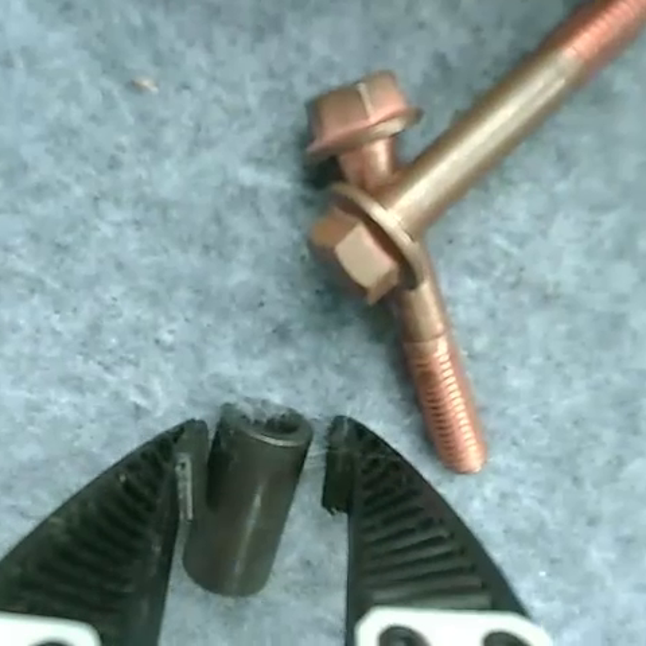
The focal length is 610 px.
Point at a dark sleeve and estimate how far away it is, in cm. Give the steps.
Location: (248, 499)
Endpoints: (205, 487), (289, 513)
Apparent size = sqrt((289 - 205)^2 + (513 - 487)^2) = 88 px
Actual size: about 1.7 cm
Depth = focal length * actual size / apparent size = 610 * 1.7 / 88 = 11.8 cm
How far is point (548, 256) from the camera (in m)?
0.112
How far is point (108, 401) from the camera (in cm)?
12.3
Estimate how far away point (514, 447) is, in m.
0.122
